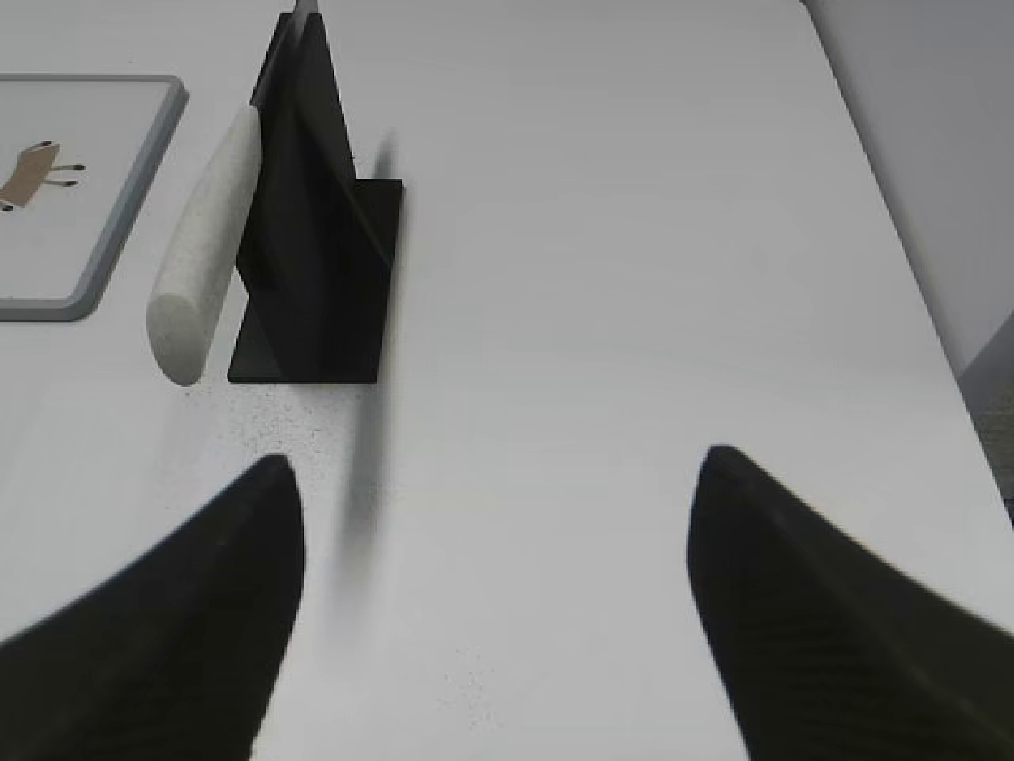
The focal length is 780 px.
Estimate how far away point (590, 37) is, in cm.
60.1
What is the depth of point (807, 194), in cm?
49.6
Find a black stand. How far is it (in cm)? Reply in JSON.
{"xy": [317, 221], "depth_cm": 39.9}
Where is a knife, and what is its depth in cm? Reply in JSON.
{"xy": [213, 240], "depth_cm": 27.7}
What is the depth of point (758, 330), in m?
0.43
